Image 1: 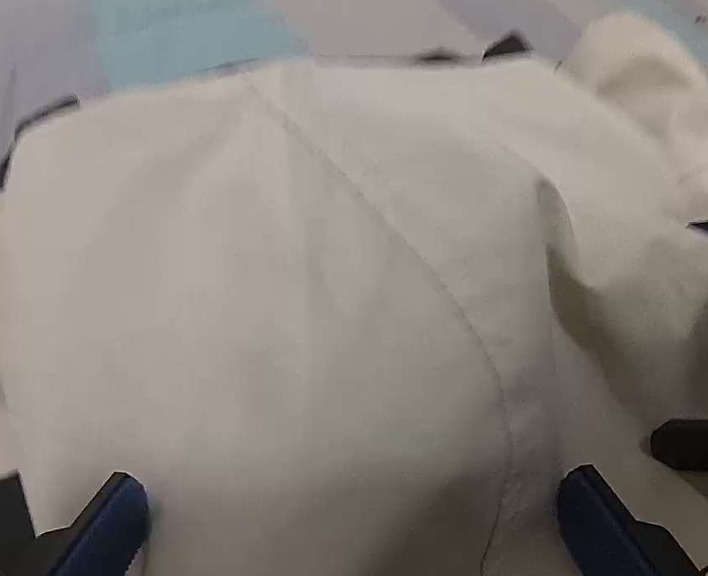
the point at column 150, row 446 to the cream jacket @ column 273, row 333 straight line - 0.040 m.
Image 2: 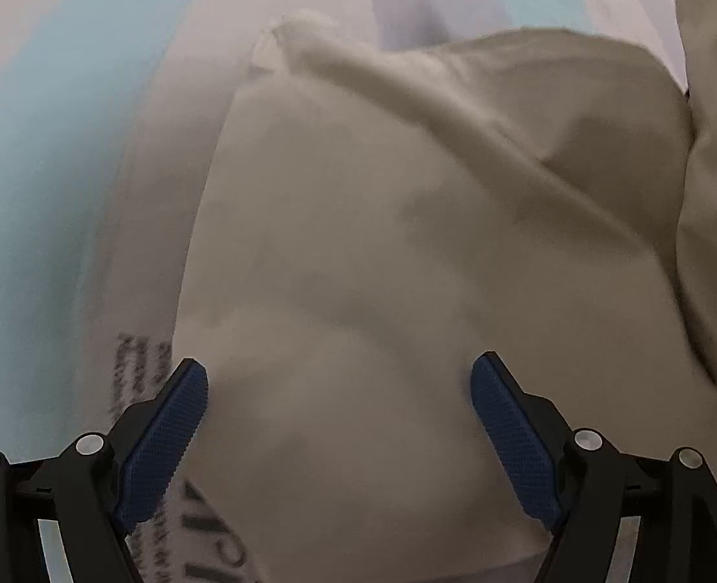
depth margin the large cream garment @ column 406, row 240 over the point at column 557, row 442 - 0.079 m.
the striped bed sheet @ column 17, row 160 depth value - 0.162 m.
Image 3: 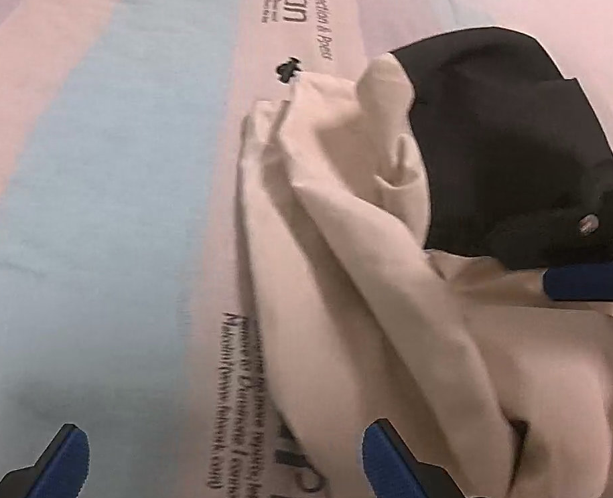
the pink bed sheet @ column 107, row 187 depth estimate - 0.264 m.
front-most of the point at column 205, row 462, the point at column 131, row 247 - The point at column 205, row 462.
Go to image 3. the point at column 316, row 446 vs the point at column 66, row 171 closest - The point at column 316, row 446.
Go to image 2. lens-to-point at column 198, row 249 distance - 0.167 m.
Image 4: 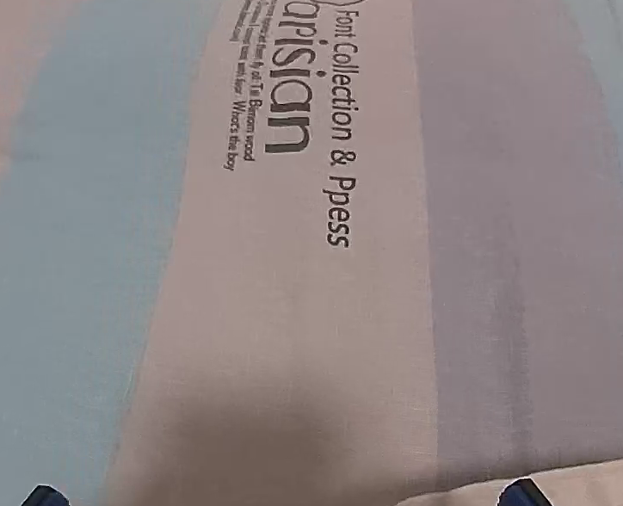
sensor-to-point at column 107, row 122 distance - 0.371 m.
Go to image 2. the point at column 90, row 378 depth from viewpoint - 0.149 m.
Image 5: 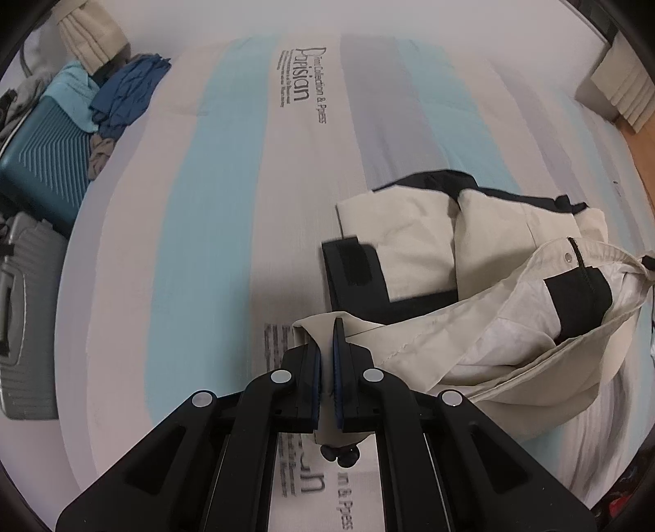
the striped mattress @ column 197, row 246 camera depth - 0.295 m.
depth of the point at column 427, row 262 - 0.269 m.
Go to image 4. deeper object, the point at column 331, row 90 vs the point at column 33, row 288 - The point at column 331, row 90.
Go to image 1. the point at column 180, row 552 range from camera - 0.100 m.
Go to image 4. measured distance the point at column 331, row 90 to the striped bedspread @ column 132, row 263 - 0.185 m.
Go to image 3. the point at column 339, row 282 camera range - 0.233 m.
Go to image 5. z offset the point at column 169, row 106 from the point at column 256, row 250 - 0.100 m.
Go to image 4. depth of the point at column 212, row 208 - 0.325 m.
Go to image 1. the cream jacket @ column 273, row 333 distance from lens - 0.122 m.
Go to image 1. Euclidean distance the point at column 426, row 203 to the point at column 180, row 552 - 0.108 m.
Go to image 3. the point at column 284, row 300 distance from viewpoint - 0.230 m.
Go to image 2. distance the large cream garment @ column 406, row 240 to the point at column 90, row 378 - 0.156 m.
